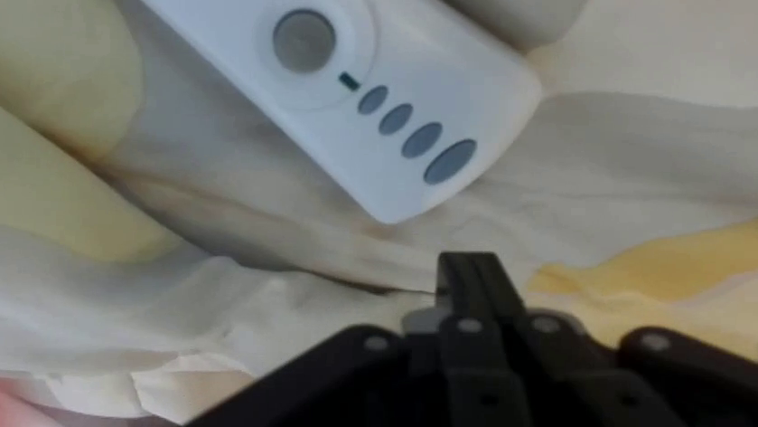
The physical width of the round grey button at pixel (305, 35) comes out to 0.6 in.
The Euclidean distance from the largest oval button at pixel (458, 153) to the white remote at pixel (386, 83) measures 1.2 in.
